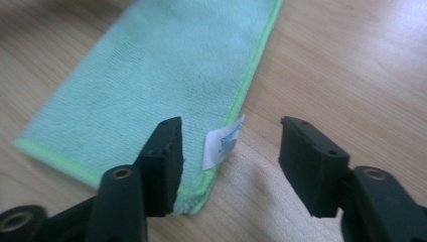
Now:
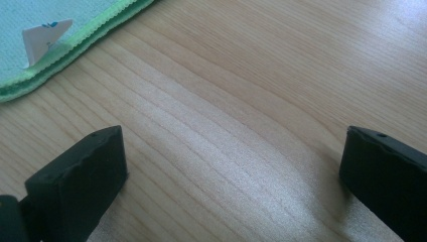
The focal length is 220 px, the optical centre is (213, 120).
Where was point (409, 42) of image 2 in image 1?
[386, 84]
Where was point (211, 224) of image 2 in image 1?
[232, 225]
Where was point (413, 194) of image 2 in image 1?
on the gripper
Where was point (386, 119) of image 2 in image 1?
[364, 148]
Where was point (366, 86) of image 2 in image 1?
[350, 121]
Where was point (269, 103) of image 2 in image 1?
[274, 134]
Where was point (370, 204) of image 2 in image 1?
on the gripper
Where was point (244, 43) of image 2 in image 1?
[255, 83]
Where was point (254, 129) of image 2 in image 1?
[263, 154]
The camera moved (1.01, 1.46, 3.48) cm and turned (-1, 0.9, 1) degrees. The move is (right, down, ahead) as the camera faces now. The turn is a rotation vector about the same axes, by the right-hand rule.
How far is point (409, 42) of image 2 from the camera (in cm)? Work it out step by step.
In image 1: (386, 84)
Lens distortion: small
Corrected for the turn = (386, 84) rotated by (1, -0.9, -1) degrees = (380, 78)
Shift in y = 78 - 42 = 36 px
Pixels from centre = 78 - 120 = -42 px
Depth = (focal length * move down - pixels from centre * move ahead) / shift = (220 * 1.46 - (-42) * 3.48) / 36 = (321.2 - (-146.16)) / 36 = 467.36 / 36 = 13.0 cm
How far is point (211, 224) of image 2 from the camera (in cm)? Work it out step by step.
In image 1: (232, 225)
Lens distortion: small
Corrected for the turn = (232, 225) rotated by (1, -0.9, -1) degrees = (230, 220)
Shift in x = 230 - 211 = 19 px
Pixels from centre = 230 - 213 = 17 px
Depth = (focal length * move right - pixels from centre * move ahead) / shift = (220 * 1.01 - 17 * 3.48) / 19 = (222.2 - 59.16) / 19 = 163.04 / 19 = 8.6 cm
